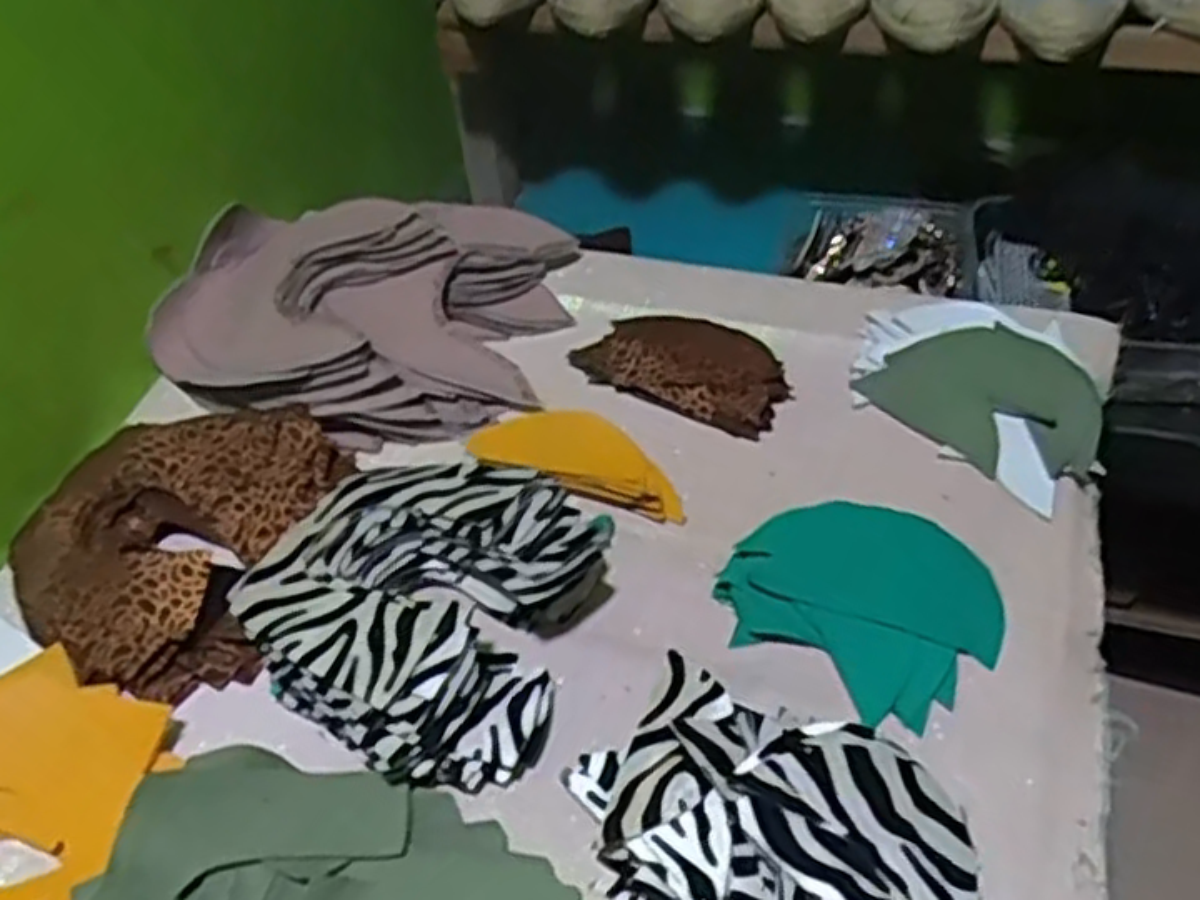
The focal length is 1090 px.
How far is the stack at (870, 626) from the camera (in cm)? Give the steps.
Edges: (754, 530), (993, 668)
Physical span: about 15.0 cm
Apparent span = sqrt((993 - 754)^2 + (668 - 530)^2) = 276 px
Depth = focal length * physical span / apparent span = 1090 * 15.0 / 276 = 59.2 cm
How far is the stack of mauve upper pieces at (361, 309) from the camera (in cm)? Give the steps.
Edges: (162, 295), (571, 325)
Physical span: about 28.2 cm
Apparent span = sqrt((571 - 162)^2 + (325 - 295)^2) = 410 px
Depth = focal length * physical span / apparent span = 1090 * 28.2 / 410 = 75.0 cm
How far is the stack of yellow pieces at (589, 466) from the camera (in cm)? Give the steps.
Edges: (467, 441), (686, 517)
Physical span: about 14.2 cm
Apparent span = sqrt((686 - 467)^2 + (517 - 441)^2) = 232 px
Depth = focal length * physical span / apparent span = 1090 * 14.2 / 232 = 66.7 cm
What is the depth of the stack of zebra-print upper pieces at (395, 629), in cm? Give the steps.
Edges: (228, 598), (590, 598)
Physical span: about 19.5 cm
Apparent span = 590 - 228 = 362 px
Depth = focal length * physical span / apparent span = 1090 * 19.5 / 362 = 58.7 cm
